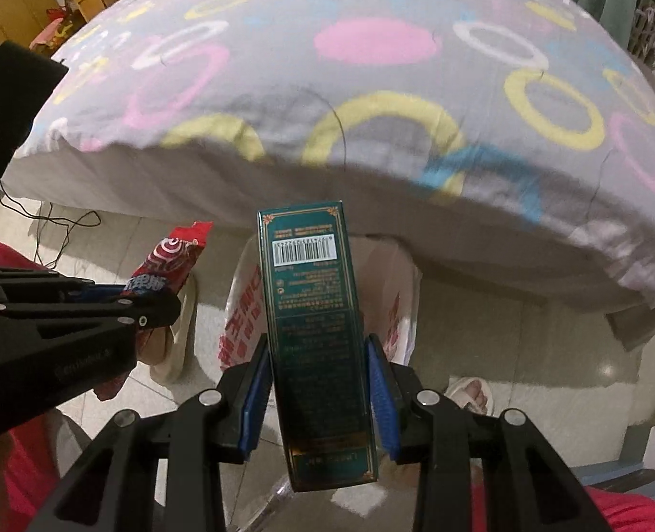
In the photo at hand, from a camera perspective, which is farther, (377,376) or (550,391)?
(550,391)

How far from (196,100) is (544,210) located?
0.260 metres

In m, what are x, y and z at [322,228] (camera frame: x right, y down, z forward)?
(-0.002, -0.015, 0.117)

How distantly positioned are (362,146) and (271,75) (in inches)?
3.45

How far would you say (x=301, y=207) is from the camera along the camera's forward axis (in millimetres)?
118

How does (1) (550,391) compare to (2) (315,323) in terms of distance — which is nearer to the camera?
(2) (315,323)

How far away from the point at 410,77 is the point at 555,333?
2.062 feet

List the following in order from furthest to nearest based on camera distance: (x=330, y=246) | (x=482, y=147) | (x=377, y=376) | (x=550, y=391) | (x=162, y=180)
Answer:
(x=550, y=391) > (x=162, y=180) > (x=482, y=147) > (x=330, y=246) > (x=377, y=376)

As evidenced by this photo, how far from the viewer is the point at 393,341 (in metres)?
0.373

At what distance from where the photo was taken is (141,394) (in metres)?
0.535

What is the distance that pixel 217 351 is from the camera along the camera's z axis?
1.823 feet

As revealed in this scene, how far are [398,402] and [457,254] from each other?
28.5 cm

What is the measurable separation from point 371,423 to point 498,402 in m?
0.537

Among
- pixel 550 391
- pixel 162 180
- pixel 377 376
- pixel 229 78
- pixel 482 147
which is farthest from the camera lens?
pixel 550 391

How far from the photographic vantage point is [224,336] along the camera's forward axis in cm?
34.2

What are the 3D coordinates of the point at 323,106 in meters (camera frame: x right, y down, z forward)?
(-0.002, -0.102, 0.169)

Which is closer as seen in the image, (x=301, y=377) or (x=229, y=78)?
(x=301, y=377)

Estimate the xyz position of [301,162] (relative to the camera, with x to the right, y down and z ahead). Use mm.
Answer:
(-17, -66, 181)

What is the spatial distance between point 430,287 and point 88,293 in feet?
1.811

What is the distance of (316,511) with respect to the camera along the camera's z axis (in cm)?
42.8

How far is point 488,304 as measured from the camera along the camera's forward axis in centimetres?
53.8

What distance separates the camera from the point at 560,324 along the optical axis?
50.7 cm

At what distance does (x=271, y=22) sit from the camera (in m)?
0.219
